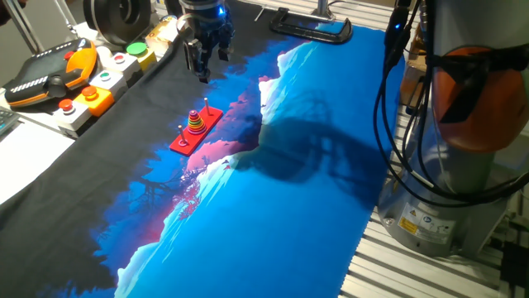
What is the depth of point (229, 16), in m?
0.806
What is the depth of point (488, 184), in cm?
65.9
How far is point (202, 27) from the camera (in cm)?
72.9
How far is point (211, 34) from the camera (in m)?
0.768
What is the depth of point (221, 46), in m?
0.849
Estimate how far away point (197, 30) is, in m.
0.735
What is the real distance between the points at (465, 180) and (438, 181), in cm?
4.3
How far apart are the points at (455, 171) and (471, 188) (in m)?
0.038
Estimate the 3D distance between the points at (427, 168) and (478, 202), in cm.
10.5
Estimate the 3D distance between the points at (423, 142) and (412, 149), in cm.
2.4
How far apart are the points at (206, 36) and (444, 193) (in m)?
0.532
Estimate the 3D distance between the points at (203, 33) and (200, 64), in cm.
6.3
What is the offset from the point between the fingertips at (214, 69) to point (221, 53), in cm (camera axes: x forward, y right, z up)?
1.7, 1.3, 3.9
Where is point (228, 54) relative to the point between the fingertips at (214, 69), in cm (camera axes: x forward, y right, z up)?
1.1, 3.0, 3.6
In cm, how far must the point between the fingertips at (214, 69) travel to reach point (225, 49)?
5.1
